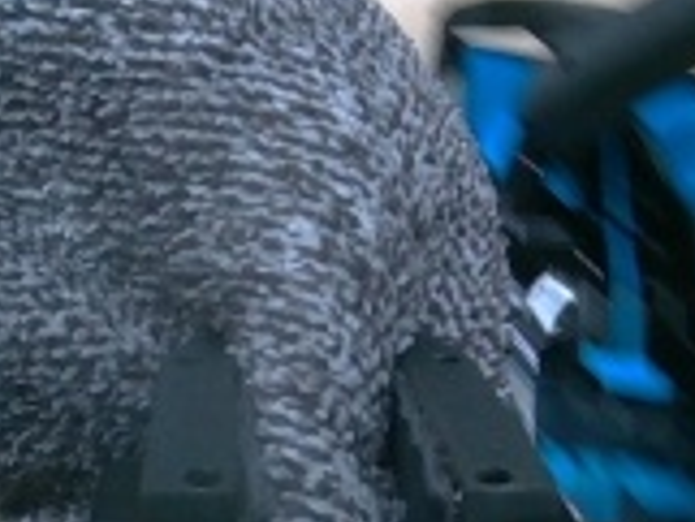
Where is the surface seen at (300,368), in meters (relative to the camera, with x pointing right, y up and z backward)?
(-0.004, -0.009, -0.081)

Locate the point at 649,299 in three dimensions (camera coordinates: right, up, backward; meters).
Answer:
(0.051, -0.007, -0.169)

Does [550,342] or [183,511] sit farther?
[550,342]

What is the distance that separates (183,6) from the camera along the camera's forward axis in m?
0.087

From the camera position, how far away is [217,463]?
6.8 centimetres

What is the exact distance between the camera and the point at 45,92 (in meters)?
0.086

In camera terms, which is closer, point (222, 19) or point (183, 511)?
point (183, 511)

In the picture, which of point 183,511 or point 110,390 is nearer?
point 183,511

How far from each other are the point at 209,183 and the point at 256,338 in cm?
1.5

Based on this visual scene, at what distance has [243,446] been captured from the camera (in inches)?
2.84

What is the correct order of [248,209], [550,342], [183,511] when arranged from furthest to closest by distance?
[550,342] → [248,209] → [183,511]

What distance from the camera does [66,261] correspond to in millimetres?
88

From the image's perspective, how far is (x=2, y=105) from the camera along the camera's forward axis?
3.36 inches

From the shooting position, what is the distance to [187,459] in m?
0.069

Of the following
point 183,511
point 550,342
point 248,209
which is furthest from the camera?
point 550,342

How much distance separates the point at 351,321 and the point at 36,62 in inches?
1.46

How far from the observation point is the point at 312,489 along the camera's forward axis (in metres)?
0.075

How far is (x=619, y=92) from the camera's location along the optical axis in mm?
172

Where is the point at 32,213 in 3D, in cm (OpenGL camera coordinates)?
(-3.0, 0.5, -8.8)

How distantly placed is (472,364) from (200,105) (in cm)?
3.5

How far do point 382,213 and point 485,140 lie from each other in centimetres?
10.3

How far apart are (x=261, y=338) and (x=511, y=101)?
0.403 feet
